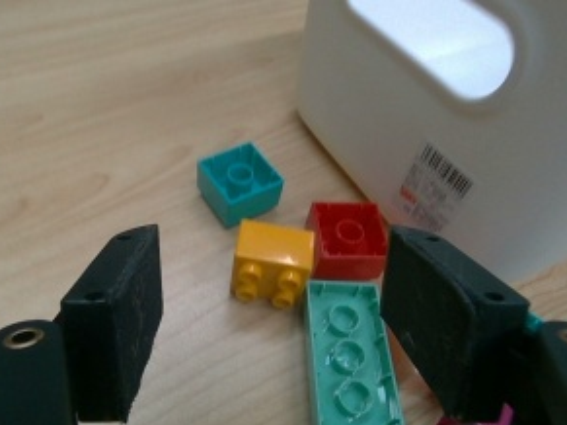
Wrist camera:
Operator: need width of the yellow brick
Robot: Around 3.0 cm across.
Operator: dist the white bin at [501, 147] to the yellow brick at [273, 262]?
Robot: They're about 8.8 cm apart.
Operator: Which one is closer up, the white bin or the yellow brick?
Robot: The white bin is in front.
